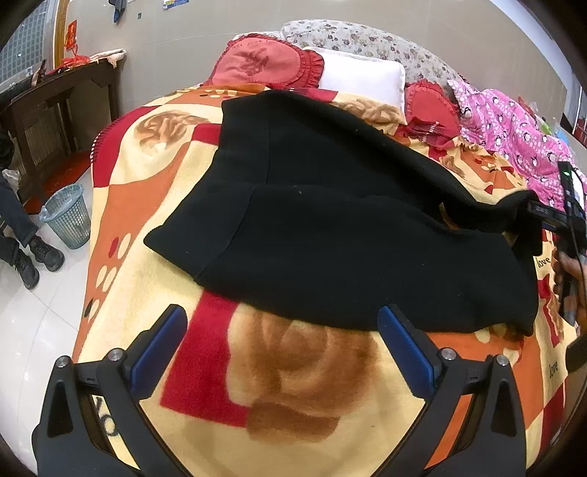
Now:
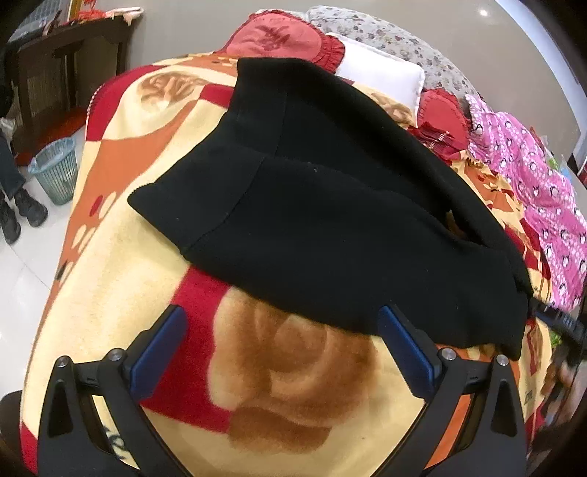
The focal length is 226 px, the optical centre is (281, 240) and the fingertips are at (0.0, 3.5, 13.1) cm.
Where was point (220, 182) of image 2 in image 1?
[219, 215]
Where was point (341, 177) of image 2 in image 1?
[326, 192]
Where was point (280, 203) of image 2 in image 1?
[274, 225]
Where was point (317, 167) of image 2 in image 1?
[302, 189]
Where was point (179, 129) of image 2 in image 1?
[178, 171]
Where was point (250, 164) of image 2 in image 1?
[243, 196]
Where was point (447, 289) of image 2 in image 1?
[444, 279]
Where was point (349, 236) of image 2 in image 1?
[339, 245]
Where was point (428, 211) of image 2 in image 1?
[419, 208]
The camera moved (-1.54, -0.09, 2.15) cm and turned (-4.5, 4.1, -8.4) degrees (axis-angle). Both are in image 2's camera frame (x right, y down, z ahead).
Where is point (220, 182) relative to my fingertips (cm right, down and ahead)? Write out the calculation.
Match in image 1: (219, 215)
Lens distortion: small
Without the rotation = (219, 215) rotated by (4.5, -4.1, 8.4) degrees = (206, 186)
Shift in x = 206 − 220 = -14 px
Pixels from centre = 206 − 281 = -75 px
Depth = (focal length × move right − pixels from centre × move ahead) ÷ shift = (226 × (-1.54) − (-75) × 2.15) ÷ (-14) = (-348.04 − (-161.25)) ÷ (-14) = -186.79 ÷ (-14) = 13.3 cm
Right of the camera ≈ -3.8 cm
Down from the camera ≈ -3.6 cm
Offset = (right, down, depth) − fingertips = (-3.8, -3.6, 13.3) − (0.0, 3.5, 13.1) = (-3.8, -7.1, 0.2) cm
Between the fingers? no
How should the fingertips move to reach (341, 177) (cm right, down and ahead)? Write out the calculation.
Match in image 1: (326, 192)
Lens distortion: too large to triangulate
Depth ≈ 16.7 cm
Right of the camera ≈ 4.7 cm
Down from the camera ≈ -4.9 cm
Offset = (right, down, depth) − fingertips = (4.7, -4.9, 16.7) − (0.0, 3.5, 13.1) = (4.7, -8.4, 3.6) cm
Between the fingers? no
